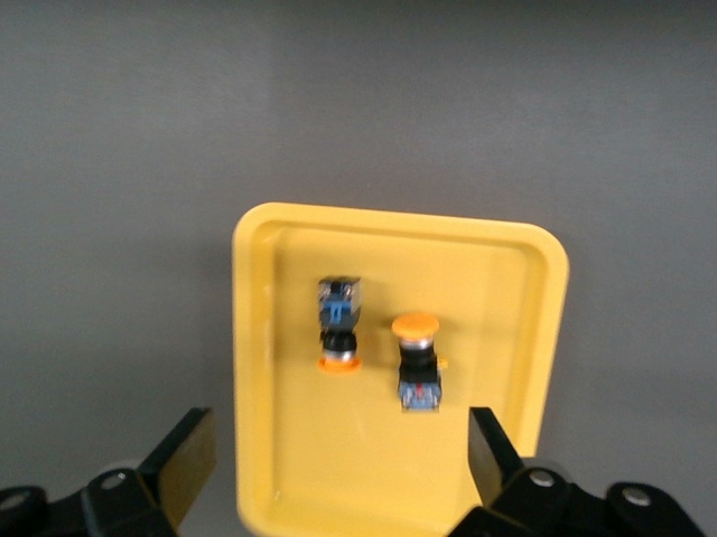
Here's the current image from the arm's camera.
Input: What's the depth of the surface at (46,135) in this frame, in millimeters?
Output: 404 millimeters
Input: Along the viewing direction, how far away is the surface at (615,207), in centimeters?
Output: 33.6 centimeters
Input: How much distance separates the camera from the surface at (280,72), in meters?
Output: 0.356 meters
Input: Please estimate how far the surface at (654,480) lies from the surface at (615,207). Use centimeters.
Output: 24.7 centimeters
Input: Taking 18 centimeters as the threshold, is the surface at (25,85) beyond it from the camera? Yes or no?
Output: yes
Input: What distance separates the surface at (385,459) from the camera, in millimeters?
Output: 418 millimeters
